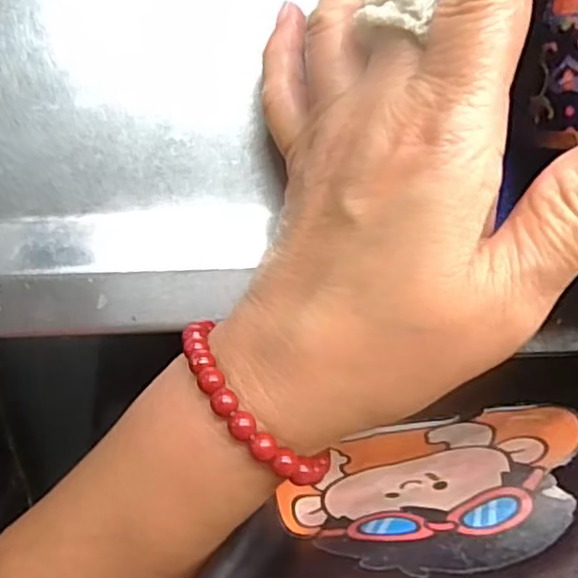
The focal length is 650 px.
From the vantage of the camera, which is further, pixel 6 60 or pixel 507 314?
pixel 6 60

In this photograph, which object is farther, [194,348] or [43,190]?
[43,190]

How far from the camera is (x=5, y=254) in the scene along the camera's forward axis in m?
0.23

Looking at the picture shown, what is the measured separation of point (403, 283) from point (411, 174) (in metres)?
0.03

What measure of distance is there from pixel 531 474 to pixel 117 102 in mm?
194

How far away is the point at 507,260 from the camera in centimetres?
16.3

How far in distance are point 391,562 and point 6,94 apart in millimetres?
203

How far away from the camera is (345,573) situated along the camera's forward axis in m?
0.19

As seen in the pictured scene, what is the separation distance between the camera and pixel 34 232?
23.4cm

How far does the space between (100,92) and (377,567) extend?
184 millimetres

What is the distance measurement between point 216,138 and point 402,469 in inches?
5.75

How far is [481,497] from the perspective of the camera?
23.3 cm

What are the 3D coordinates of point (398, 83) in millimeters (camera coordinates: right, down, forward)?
(27, -54, 174)

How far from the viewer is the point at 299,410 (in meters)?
0.18

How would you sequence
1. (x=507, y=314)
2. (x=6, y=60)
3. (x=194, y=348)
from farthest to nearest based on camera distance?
(x=6, y=60) > (x=194, y=348) > (x=507, y=314)

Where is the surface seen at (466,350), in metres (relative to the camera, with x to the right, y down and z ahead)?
(0.041, 0.014, 0.164)

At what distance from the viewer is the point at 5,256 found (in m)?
0.23

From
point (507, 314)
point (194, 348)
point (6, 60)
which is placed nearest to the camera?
point (507, 314)

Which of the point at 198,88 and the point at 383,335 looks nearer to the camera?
the point at 383,335

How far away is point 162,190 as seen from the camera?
0.24m

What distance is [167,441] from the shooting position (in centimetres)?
19.2

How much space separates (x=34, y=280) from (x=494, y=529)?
0.17 meters

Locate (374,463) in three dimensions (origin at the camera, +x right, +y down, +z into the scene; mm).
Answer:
(32, 70, 274)
